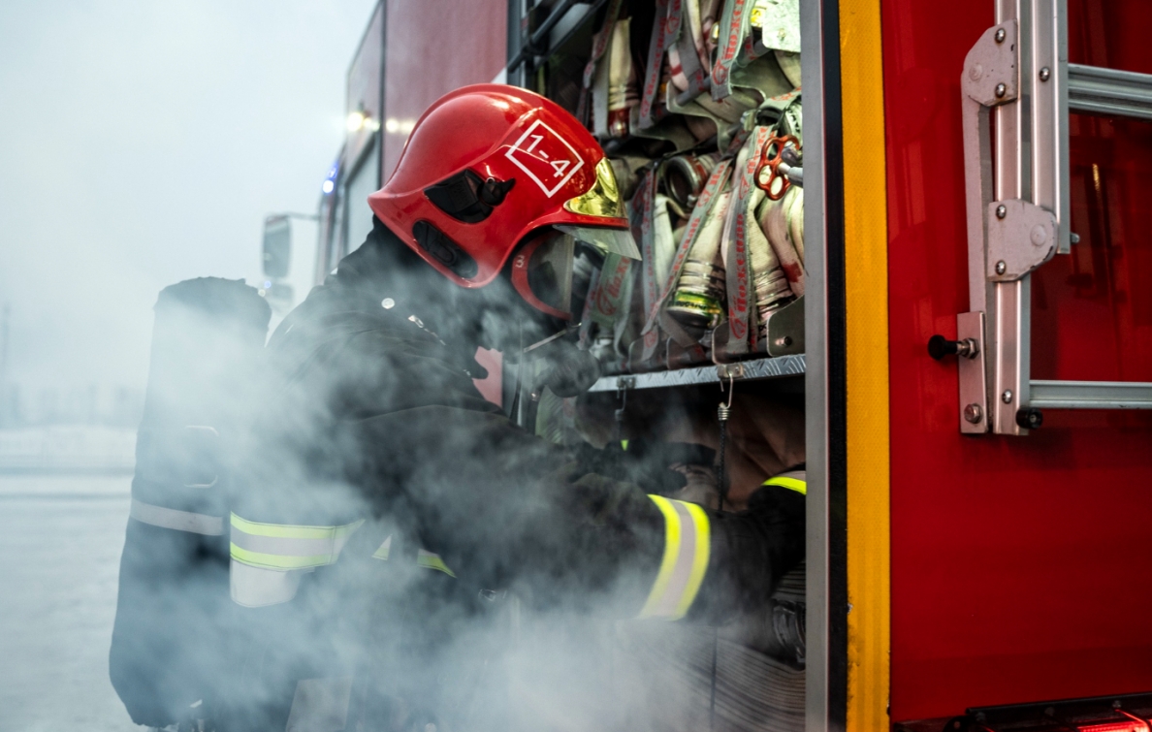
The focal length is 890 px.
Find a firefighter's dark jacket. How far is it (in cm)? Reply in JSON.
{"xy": [464, 456], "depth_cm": 86.6}
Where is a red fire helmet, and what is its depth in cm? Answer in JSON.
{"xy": [500, 183], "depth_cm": 116.3}
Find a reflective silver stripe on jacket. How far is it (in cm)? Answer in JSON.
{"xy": [679, 559], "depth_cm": 88.9}
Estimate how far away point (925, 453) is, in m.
0.79
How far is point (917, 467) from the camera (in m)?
0.78
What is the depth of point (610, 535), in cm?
87.9
